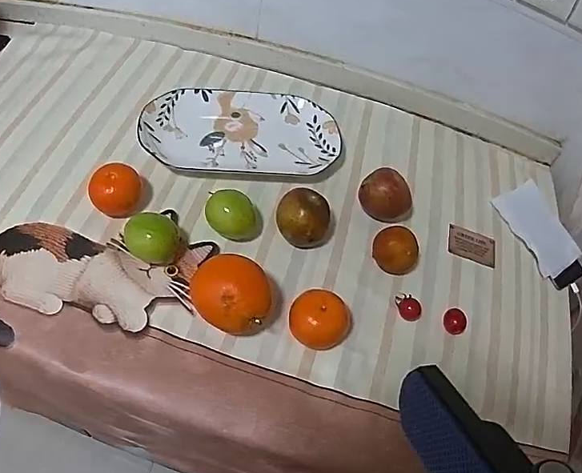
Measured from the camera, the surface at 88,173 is 58.4 centimeters away.
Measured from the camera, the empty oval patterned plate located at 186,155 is 61.8 centimeters away.
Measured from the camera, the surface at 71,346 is 45.7 centimeters away.
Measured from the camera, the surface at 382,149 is 70.1 centimeters away.
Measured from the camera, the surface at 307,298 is 49.7 centimeters away.
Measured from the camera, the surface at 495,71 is 67.9 centimeters away.
